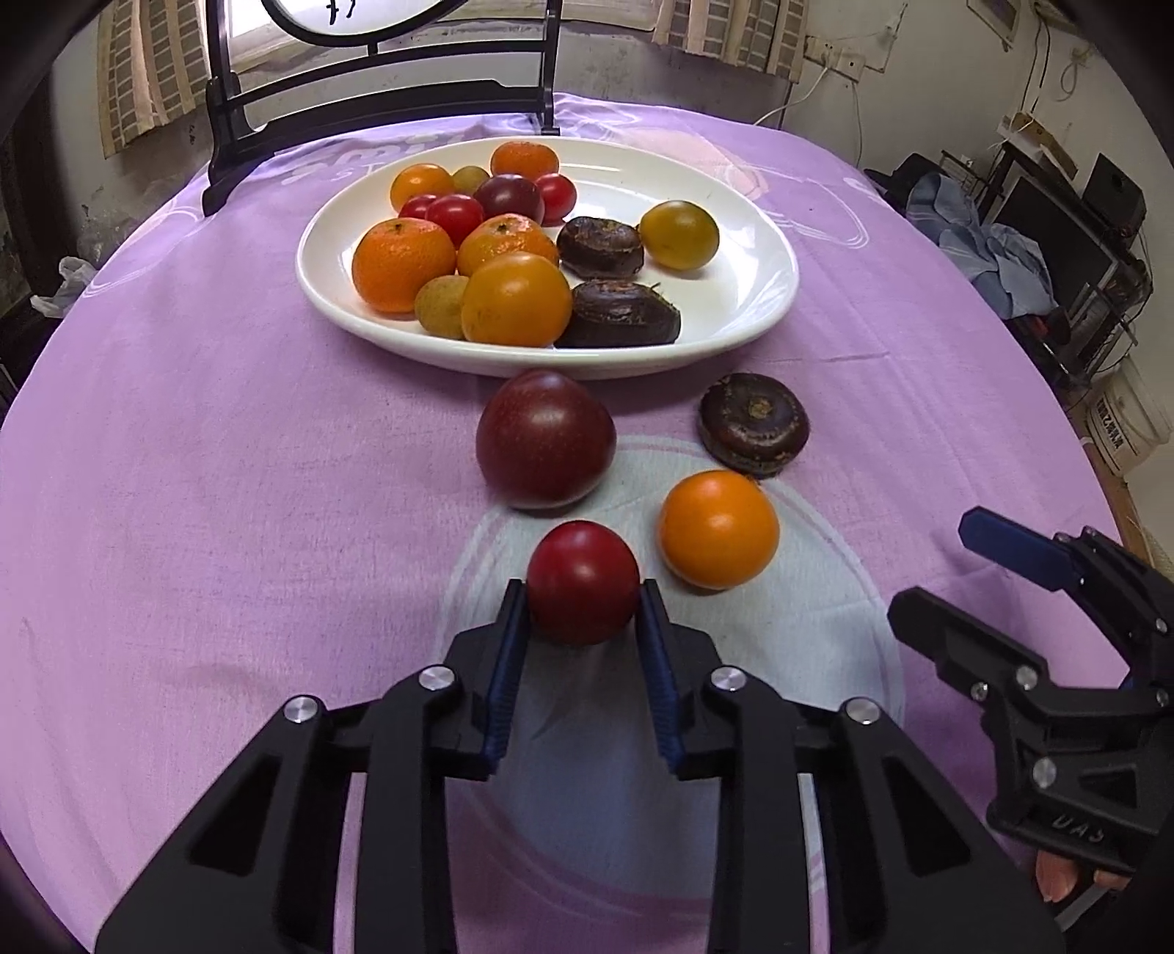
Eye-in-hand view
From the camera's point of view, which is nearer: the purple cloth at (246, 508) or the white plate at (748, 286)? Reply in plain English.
Comparing the purple cloth at (246, 508) and the white plate at (748, 286), the smaller distance from the camera belongs to the purple cloth.
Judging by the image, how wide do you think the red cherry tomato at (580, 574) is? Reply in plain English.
The real-world width of the red cherry tomato at (580, 574) is close to 3cm.
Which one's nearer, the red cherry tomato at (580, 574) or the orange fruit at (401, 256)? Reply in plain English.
For the red cherry tomato at (580, 574) versus the orange fruit at (401, 256), closer to the camera is the red cherry tomato.
